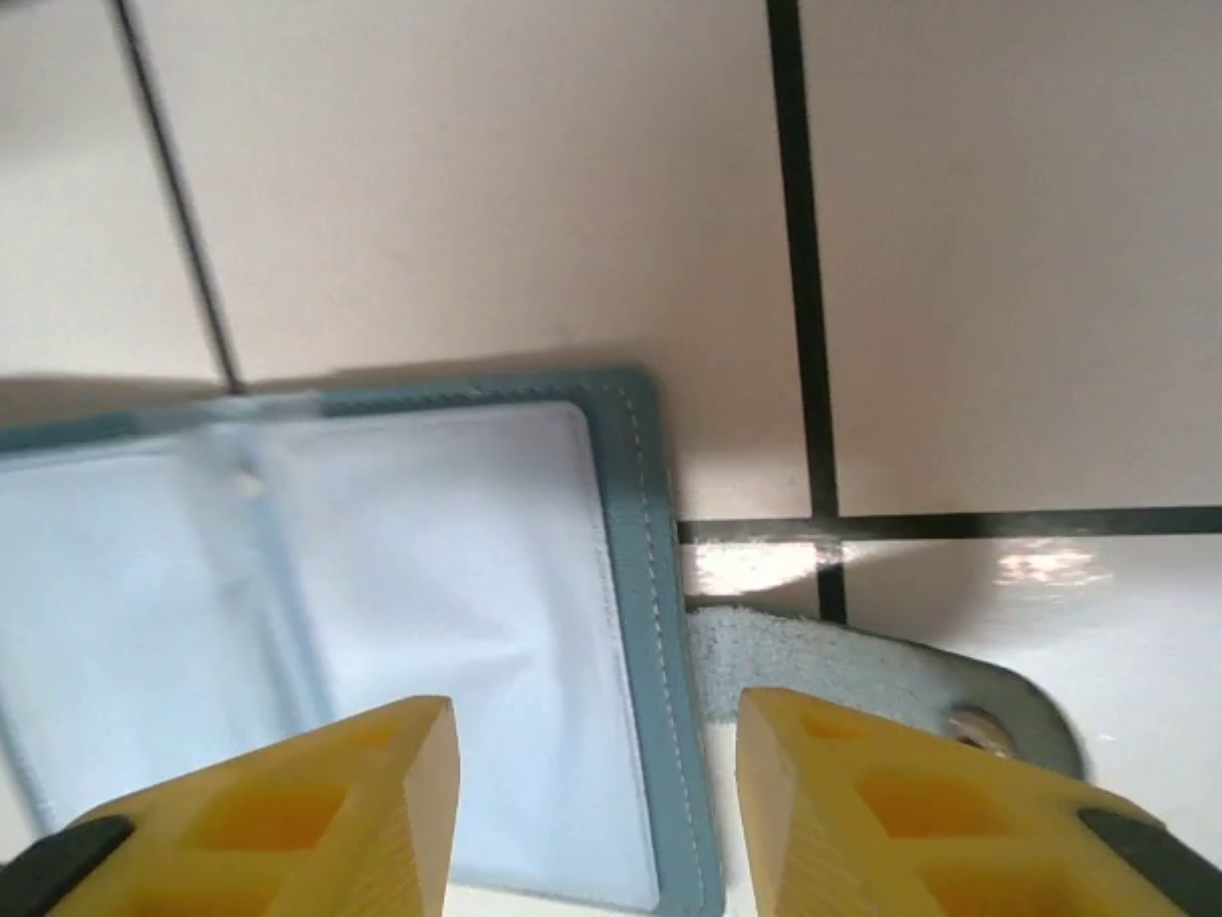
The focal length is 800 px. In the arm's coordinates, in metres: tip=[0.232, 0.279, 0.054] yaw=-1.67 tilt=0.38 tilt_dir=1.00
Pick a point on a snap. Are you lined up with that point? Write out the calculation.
Snap: at (977, 728)
Where the gripper would land: (667, 599)
Offset right in the image ≈ 0.047 m
Offset up in the image ≈ -0.016 m
Image right, in the arm's axes = (cos(yaw), sin(yaw)) = (cos(-1.67), sin(-1.67)) = (-0.099, -0.995)
Image up, in the arm's axes = (-sin(yaw), cos(yaw)) = (0.995, -0.099)
Move = offset right × image right + offset up × image up = 0.047 × (-0.099, -0.995) + (-0.016) × (0.995, -0.099) = (-0.021, -0.045) m
New position = tip + move = (0.232, 0.279) + (-0.021, -0.045) = (0.211, 0.234) m
Length of the move = √((-0.021)² + (-0.045)²) = 0.050 m
Lined up (within 0.02 m)? 0.050 ≥ 0.02, so no
